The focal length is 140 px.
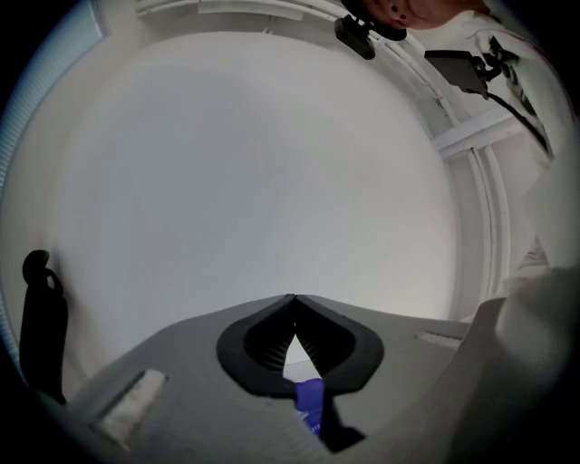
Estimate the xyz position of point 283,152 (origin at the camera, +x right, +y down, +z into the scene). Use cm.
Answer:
(-2.4, -22.5, 36.9)

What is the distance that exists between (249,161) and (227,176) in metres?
0.073

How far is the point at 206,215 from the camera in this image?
29.8cm

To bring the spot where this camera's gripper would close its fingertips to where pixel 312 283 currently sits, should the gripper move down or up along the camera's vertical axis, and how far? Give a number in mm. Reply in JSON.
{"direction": "down", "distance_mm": 93}

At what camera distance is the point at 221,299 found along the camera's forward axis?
28.7 cm

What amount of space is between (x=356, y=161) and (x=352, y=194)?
140mm

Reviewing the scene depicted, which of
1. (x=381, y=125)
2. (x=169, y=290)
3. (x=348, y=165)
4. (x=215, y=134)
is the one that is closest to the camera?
(x=169, y=290)

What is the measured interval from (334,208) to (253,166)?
26.3cm

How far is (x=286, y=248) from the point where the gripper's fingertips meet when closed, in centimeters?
23.8

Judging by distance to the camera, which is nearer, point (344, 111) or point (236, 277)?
point (236, 277)

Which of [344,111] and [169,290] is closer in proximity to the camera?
[169,290]

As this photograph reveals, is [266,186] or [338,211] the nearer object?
[266,186]

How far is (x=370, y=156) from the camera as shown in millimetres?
475

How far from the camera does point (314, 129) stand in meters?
0.410

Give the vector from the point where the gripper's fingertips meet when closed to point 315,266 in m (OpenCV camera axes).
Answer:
(0.059, 0.049, 0.255)

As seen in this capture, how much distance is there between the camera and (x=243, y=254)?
12.40 inches

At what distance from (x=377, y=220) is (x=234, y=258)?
1.577ft

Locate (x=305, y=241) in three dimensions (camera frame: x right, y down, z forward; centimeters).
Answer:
(3.9, 3.2, 36.3)

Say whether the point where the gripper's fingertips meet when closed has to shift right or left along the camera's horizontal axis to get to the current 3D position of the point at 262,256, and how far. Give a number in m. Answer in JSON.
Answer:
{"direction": "left", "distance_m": 0.079}

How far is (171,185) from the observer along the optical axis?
276mm

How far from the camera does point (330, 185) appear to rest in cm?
40.3

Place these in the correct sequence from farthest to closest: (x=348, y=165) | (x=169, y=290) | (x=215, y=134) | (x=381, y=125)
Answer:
(x=381, y=125)
(x=348, y=165)
(x=215, y=134)
(x=169, y=290)

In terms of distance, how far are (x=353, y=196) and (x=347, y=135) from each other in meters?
0.258

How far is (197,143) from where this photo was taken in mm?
301

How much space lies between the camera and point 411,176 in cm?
56.8

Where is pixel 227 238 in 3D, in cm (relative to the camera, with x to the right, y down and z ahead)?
(-15.0, 2.2, 30.8)

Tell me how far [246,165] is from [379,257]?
1.724 ft
